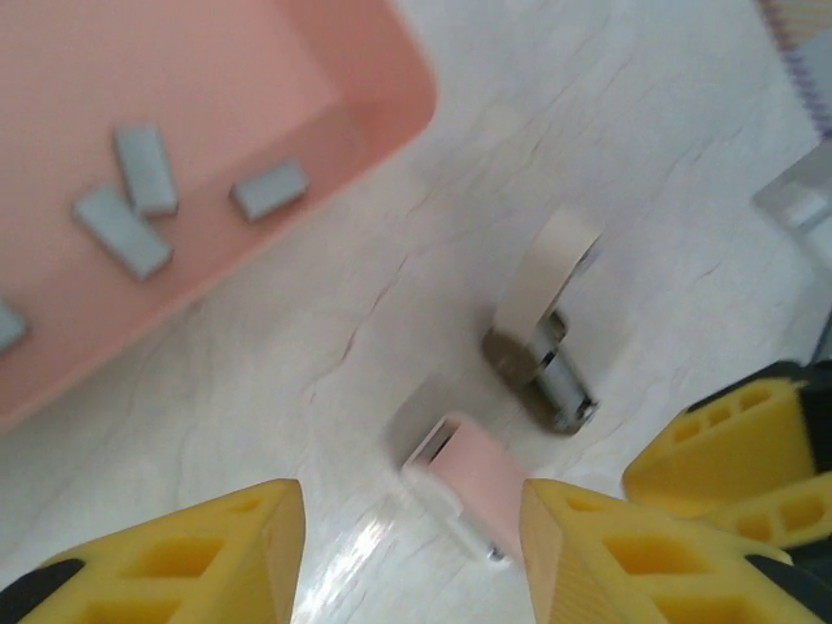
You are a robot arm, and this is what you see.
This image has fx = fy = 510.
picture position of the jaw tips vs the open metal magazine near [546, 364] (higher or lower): Lower.
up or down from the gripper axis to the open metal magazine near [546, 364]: Down.
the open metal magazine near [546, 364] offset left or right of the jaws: 0.06m to the right.
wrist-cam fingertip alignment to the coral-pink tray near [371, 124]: 0.01m to the left; 0.05m up.
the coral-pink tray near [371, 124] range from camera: 0.20m.
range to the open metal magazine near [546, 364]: 0.21m.
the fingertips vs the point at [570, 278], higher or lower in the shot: Lower.
